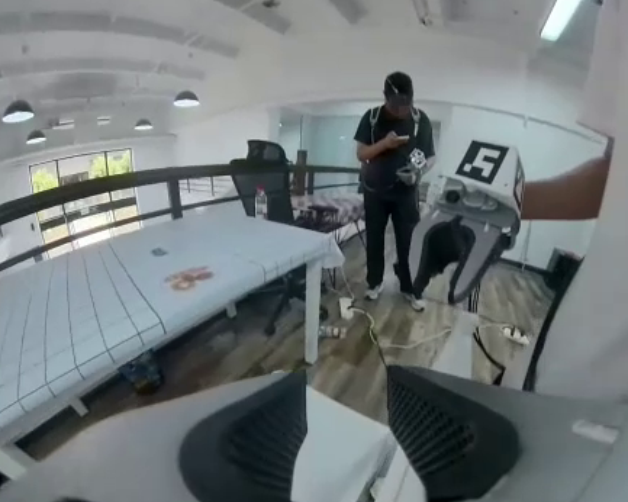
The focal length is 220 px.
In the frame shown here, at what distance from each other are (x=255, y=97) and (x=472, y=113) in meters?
4.035

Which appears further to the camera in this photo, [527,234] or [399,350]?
[527,234]

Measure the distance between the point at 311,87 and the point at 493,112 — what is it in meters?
3.103

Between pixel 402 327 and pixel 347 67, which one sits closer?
pixel 402 327

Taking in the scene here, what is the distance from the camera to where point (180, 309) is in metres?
0.440

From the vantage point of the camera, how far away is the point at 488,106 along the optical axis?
2308mm

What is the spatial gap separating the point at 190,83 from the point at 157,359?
636.7cm

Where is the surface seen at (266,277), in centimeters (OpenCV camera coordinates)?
(-14.2, 7.9, 64.6)

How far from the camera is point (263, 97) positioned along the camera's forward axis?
4.037 metres

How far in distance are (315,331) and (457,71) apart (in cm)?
398.3

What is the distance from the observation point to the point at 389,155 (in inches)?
54.80

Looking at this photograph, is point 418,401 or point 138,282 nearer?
point 418,401

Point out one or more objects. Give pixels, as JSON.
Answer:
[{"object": "white rail", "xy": [343, 456]}]

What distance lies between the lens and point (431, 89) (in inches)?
105.29

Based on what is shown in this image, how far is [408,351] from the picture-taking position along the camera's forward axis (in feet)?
4.156

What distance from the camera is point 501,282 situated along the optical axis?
2.161 meters

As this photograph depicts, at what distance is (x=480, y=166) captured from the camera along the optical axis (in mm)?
207

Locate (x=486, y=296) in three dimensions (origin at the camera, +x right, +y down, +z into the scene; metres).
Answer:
(1.809, 0.471, 1.867)
